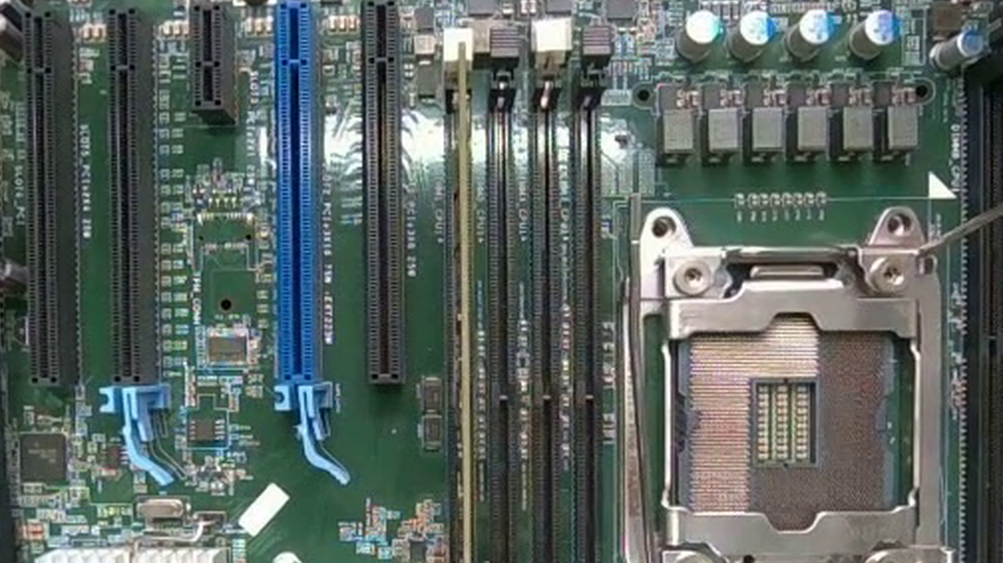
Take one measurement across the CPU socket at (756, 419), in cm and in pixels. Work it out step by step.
Actual span ≈ 7.6 cm
Endpoints: (621, 421), (940, 418)
Apparent span = √((940 - 621)² + (421 - 418)²) = 319 px
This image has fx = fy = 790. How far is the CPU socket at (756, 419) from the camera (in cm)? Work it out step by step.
Distance from the camera = focal length · actual span / apparent span = 790 · 7.6 / 319 = 18.8 cm
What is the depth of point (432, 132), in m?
0.191
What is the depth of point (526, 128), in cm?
18.8
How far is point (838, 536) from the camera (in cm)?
18.5
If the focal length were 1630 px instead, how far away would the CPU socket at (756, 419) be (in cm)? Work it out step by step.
Distance from the camera = focal length · actual span / apparent span = 1630 · 7.6 / 319 = 38.8 cm
